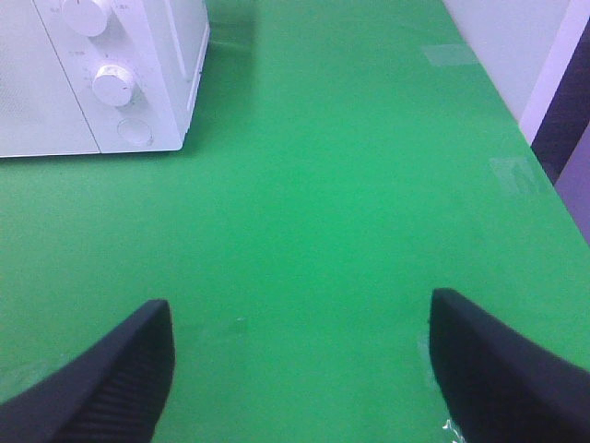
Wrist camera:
The spot at pixel (x=2, y=64) appears at a camera distance of 43.9 centimeters.
Between the spot at pixel (x=425, y=18) and the spot at pixel (x=505, y=344), the one closer to the camera is the spot at pixel (x=505, y=344).
Along the camera's viewing axis, the spot at pixel (x=234, y=419) is 34.8 centimeters out.
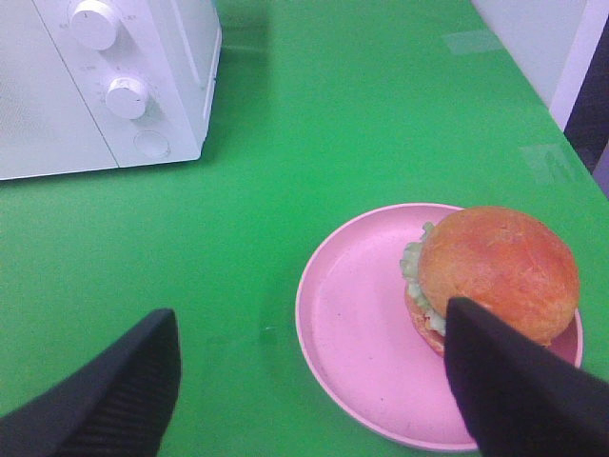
The spot at pixel (x=226, y=327) appears at a camera distance of 40.8 centimeters.
Between the spot at pixel (x=592, y=329) and the spot at pixel (x=403, y=48), the one closer to the camera is the spot at pixel (x=592, y=329).
Along the camera's viewing axis, the spot at pixel (x=153, y=359) is 9.9 centimeters out.
